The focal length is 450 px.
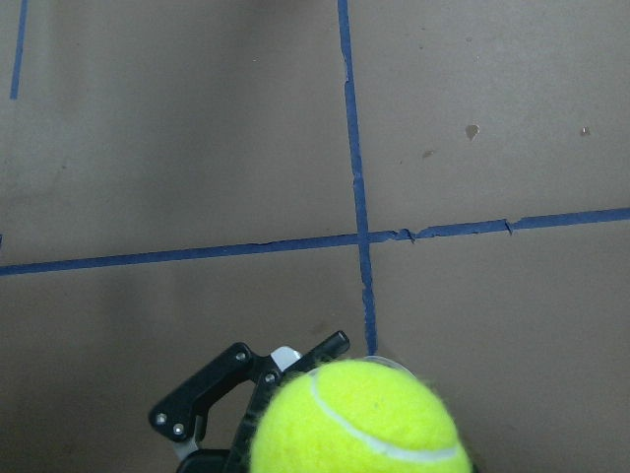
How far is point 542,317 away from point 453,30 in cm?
28.5

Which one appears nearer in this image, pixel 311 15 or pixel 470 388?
pixel 470 388

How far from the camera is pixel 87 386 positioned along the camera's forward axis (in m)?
0.444

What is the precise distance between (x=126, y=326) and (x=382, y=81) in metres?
0.351

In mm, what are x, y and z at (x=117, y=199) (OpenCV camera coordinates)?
(-210, -38, 482)

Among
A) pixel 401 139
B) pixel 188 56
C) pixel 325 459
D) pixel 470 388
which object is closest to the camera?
pixel 325 459

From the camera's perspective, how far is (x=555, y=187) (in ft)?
1.308

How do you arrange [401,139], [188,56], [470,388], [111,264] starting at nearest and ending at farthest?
[470,388] → [401,139] → [111,264] → [188,56]

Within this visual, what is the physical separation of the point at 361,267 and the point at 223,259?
0.135m

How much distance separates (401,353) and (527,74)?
0.928ft

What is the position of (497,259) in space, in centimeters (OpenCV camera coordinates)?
(15.7, 2.1, 39.5)

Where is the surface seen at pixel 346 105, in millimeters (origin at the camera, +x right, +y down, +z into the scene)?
(30, -129, 454)

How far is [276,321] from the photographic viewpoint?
0.422 metres

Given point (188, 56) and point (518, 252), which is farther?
point (188, 56)

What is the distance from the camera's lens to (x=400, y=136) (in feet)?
1.432

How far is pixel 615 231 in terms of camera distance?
1.252ft

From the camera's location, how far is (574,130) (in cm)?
40.6

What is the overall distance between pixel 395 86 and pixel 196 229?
0.798ft

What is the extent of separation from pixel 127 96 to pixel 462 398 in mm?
460

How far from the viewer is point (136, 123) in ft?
1.634

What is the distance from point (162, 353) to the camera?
43.6 cm

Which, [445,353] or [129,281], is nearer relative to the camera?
[445,353]

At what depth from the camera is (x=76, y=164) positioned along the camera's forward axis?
502 mm
